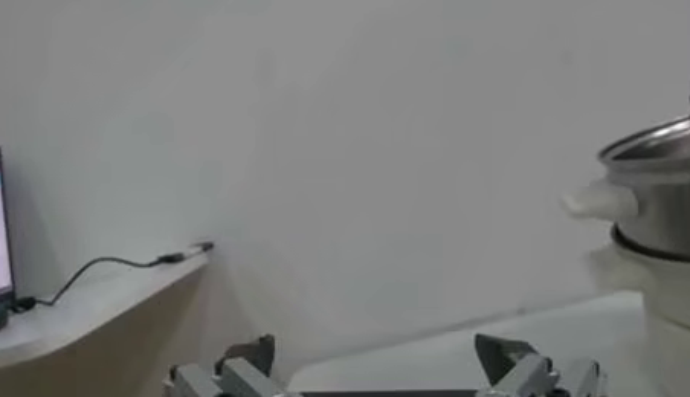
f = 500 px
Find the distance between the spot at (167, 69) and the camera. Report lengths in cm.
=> 74 cm
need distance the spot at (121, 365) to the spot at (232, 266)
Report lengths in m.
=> 0.27 m
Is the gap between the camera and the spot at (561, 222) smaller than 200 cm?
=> yes
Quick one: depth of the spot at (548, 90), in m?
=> 0.66 m
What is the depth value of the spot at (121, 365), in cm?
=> 81 cm
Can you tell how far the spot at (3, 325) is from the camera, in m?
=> 0.56 m
